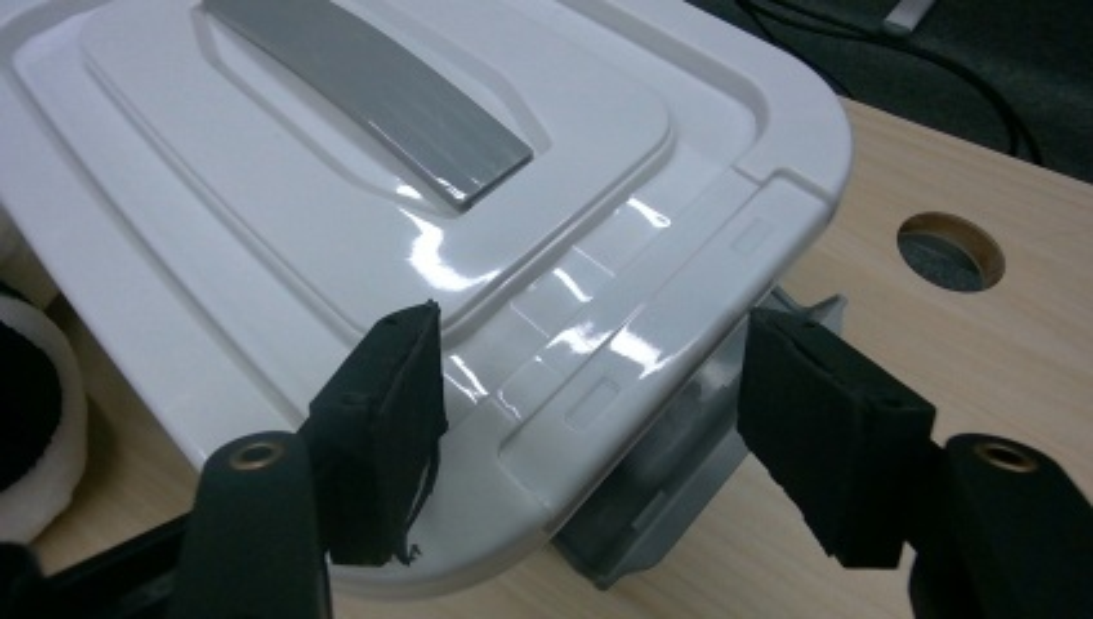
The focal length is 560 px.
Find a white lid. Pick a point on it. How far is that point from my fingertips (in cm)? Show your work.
Where the fingertips would meet: at (589, 341), depth: about 11.2 cm
White lid: at (233, 230), depth: about 16.2 cm
Forward = object depth - fingertip depth = 16.2 - 11.2 = 5.0 cm
Right of the fingertips: about -10.0 cm
Down from the fingertips: about -2.9 cm
Total distance = sqrt(forward^2 + right^2 + down^2) = sqrt(5.0^2 + (-10.0)^2 + (-2.9)^2) = 11.6 cm
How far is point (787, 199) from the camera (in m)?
0.153
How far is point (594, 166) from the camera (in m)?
0.167
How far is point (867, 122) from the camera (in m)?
0.327
